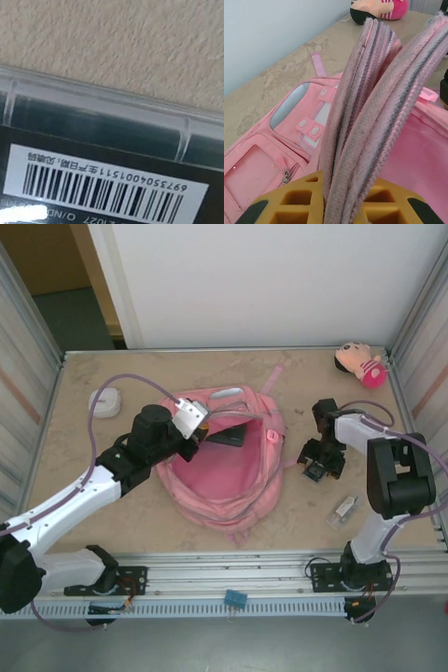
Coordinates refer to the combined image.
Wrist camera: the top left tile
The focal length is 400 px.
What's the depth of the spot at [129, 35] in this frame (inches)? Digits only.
2.7
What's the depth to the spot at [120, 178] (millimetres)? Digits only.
67
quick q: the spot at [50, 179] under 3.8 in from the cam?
Yep.
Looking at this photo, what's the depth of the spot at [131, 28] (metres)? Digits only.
0.069
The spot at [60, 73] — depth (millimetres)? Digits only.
71
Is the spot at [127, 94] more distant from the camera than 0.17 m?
Nope.
